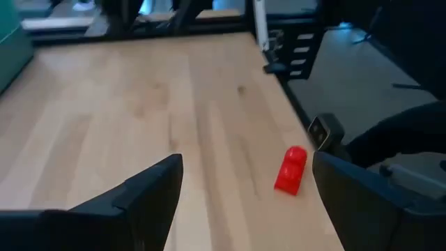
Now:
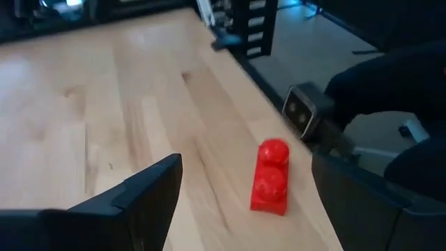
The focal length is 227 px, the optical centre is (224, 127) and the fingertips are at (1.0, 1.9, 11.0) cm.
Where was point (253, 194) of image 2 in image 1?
[278, 178]
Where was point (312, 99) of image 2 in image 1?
[328, 125]
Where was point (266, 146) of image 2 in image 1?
[291, 150]
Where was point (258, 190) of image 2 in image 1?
[281, 176]
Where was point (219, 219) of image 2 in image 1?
[254, 189]
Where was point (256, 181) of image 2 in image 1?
[281, 170]
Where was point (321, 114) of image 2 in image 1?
[333, 137]
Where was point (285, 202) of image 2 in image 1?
[298, 187]
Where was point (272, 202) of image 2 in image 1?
[289, 185]
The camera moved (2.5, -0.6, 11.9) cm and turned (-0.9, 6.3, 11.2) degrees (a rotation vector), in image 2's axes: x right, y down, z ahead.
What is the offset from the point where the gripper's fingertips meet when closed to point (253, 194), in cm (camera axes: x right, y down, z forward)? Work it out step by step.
In image 1: (278, 178)
Lens distortion: small
Corrected for the turn = (278, 178) rotated by (0.9, -6.3, -11.2) degrees = (260, 164)
Shift in y = 164 - 194 = -30 px
Pixels from centre = 164 - 127 = 37 px
Depth = (focal length · move down - pixels from centre · move ahead) / shift = (227 · (-0.6) - 37 · 11.9) / (-30) = (-136.2 - 440.3) / (-30) = -576.5 / (-30) = 19.2 cm
Right of the camera = (x - centre x) · depth / focal length = (253 - 224) · 19.2 / 227 = 2.5 cm
Down from the camera = (y - centre y) · depth / focal length = (194 - 127) · 19.2 / 227 = 5.7 cm
From the fingertips = (right, down, depth) - fingertips = (2.5, 5.7, 19.2) - (1.0, 1.9, 11.0) = (1.5, 3.8, 8.2) cm
Would the fingertips close on that exact spot? no
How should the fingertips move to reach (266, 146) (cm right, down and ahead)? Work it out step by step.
In image 1: (291, 150)
Lens distortion: small
Corrected for the turn = (291, 150) rotated by (0.9, -6.3, -11.2) degrees = (267, 135)
Shift in y = 135 - 146 = -11 px
Pixels from centre = 135 - 127 = 8 px
Depth = (focal length · move down - pixels from centre · move ahead) / shift = (227 · (-0.6) - 8 · 11.9) / (-11) = (-136.2 - 95.2) / (-11) = -231.4 / (-11) = 21.0 cm
Right of the camera = (x - centre x) · depth / focal length = (266 - 224) · 21.0 / 227 = 3.9 cm
Down from the camera = (y - centre y) · depth / focal length = (146 - 127) · 21.0 / 227 = 1.8 cm
From the fingertips = (right, down, depth) - fingertips = (3.9, 1.8, 21.0) - (1.0, 1.9, 11.0) = (2.9, -0.1, 10.0) cm
Would the fingertips close on that exact spot? no
